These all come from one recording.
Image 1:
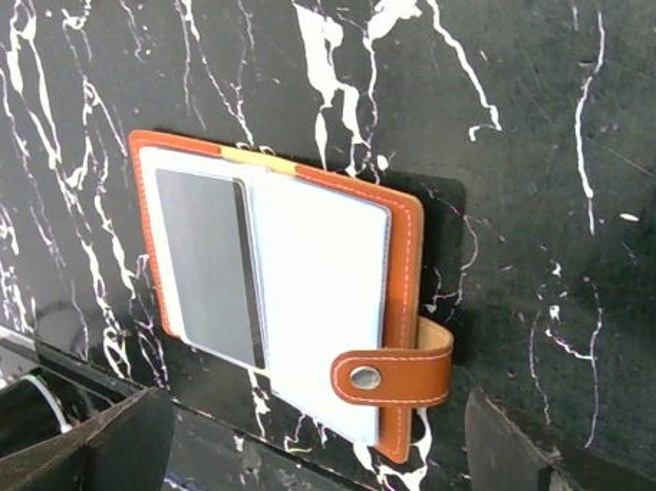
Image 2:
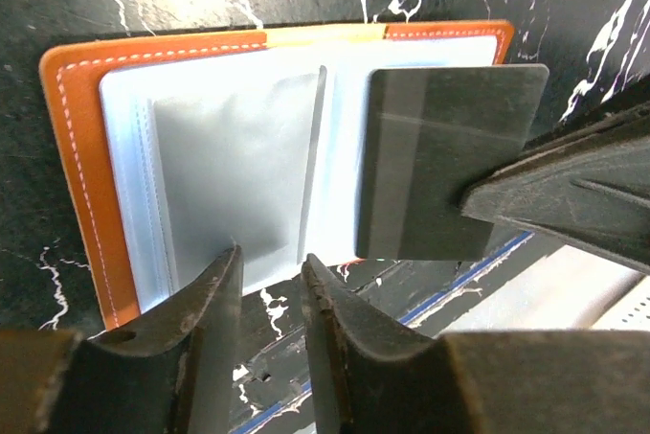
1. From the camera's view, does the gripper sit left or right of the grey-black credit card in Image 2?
left
